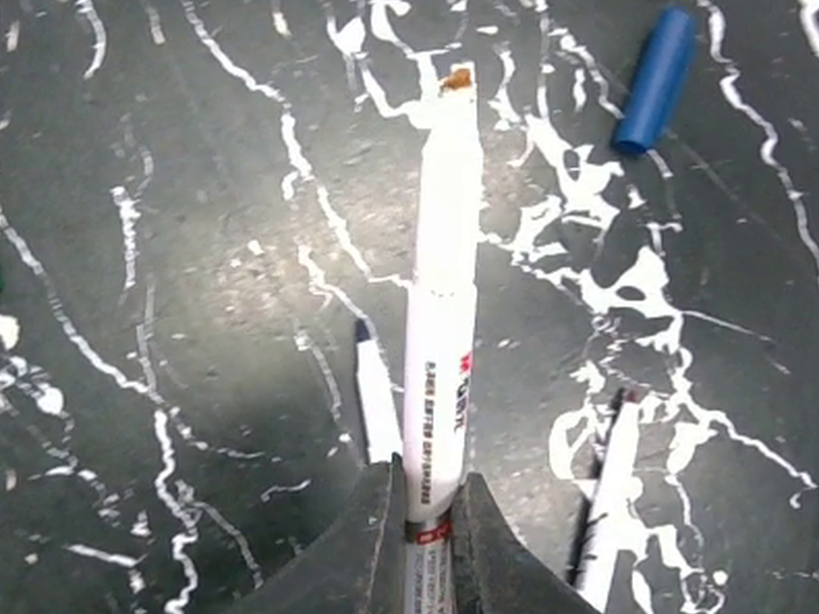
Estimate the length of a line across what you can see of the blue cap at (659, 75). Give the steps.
Physical size ≈ 4.5 cm
Edge pixels: (633, 154), (683, 7)
Apparent size = √((683 - 633)² + (154 - 7)²) = 155 px
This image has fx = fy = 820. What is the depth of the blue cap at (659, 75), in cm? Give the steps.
Distance = focal length · physical size / apparent size = 820 · 4.5 / 155 = 23.8 cm
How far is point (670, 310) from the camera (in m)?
0.25
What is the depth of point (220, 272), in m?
0.23
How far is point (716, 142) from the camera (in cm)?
25.2
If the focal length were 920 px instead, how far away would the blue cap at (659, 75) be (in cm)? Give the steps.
Distance = focal length · physical size / apparent size = 920 · 4.5 / 155 = 26.7 cm
